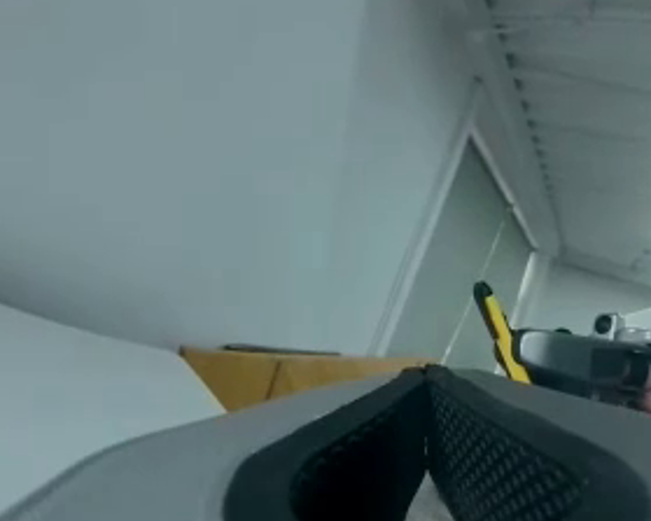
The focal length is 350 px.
**If you measured from the camera, would the spot at pixel (x=255, y=169) or the spot at pixel (x=528, y=209) be closer? Answer in JSON.**
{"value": "spot at pixel (x=255, y=169)"}

**How far is the spot at pixel (x=437, y=281) beyond the spot at pixel (x=369, y=103) as seen from the camera in m? Answer in JSON.**
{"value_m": 1.36}

**0.8 m — is the spot at pixel (x=201, y=295) closer than that to the camera? Answer in JSON.**
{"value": false}

